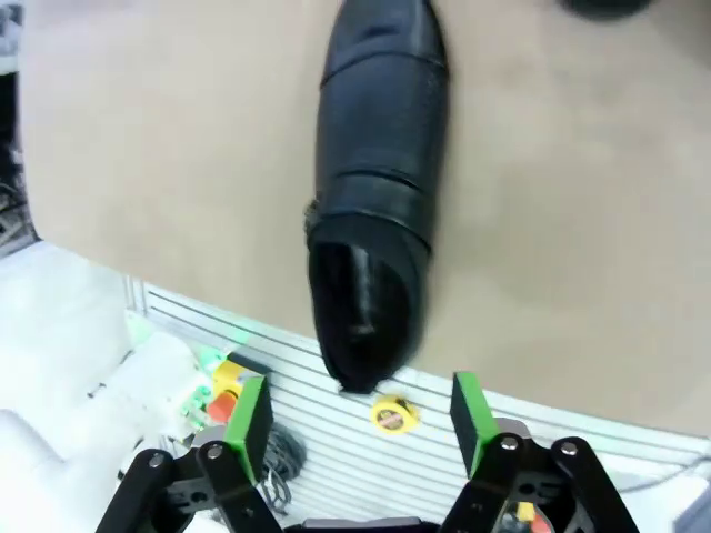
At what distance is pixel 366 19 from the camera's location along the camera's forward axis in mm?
206

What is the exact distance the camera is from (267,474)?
2.215ft

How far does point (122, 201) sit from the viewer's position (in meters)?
0.382

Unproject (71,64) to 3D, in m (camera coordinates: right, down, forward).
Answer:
(-0.325, -0.238, 0.335)

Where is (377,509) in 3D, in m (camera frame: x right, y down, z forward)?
(0.039, 0.444, 0.672)

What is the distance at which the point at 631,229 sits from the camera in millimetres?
233

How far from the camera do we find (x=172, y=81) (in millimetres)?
303

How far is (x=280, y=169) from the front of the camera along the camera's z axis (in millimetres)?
305

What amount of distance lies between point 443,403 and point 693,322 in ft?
1.139

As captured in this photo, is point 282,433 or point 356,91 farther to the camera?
point 282,433

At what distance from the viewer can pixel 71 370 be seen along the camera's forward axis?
1469 mm

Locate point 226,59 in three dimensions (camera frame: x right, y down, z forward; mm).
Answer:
(-104, -171, 280)

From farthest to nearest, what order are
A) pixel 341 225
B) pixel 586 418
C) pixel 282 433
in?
1. pixel 282 433
2. pixel 586 418
3. pixel 341 225

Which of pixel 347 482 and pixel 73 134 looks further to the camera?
pixel 347 482

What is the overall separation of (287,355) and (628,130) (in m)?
0.512

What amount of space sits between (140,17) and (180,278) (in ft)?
0.880

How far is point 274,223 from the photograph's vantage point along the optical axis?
32.7 centimetres

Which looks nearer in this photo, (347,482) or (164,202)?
(164,202)

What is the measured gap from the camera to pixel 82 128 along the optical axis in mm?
363

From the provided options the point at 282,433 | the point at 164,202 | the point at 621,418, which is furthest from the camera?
the point at 282,433

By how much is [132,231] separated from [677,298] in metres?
0.514

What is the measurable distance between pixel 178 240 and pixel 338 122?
231mm

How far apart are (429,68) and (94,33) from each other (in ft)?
1.180
